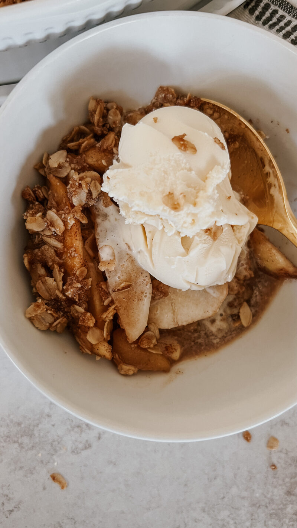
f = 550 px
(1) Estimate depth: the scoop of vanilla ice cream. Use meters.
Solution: 0.176 meters
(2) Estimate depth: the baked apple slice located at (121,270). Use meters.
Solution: 0.202 meters
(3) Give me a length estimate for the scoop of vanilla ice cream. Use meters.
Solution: 0.062 meters
